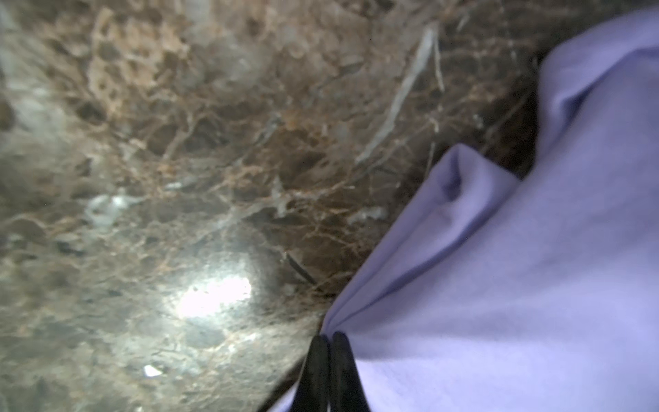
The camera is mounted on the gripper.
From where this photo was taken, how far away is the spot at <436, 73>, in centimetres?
7.1
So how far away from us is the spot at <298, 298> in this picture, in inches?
3.6
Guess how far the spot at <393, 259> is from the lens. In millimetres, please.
86
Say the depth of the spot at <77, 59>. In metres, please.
0.065
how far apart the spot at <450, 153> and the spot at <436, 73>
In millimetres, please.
24
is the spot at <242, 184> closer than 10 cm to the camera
yes
